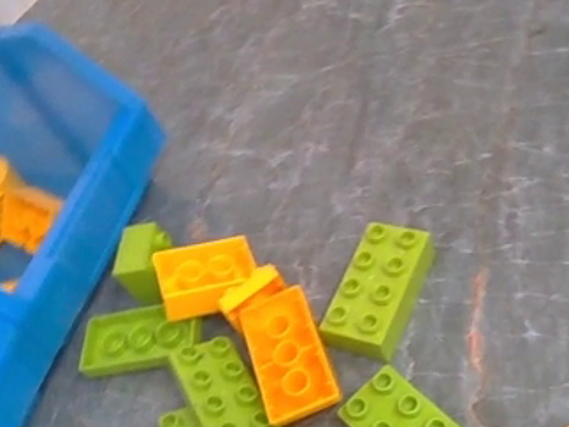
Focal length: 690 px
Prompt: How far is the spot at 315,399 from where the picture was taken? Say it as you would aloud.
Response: Twenty-nine centimetres

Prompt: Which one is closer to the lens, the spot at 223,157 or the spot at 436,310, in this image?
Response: The spot at 436,310

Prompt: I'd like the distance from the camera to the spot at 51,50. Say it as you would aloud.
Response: Thirty-nine centimetres

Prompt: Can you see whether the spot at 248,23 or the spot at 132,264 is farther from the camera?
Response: The spot at 248,23

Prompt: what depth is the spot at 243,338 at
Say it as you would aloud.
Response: Thirty-three centimetres

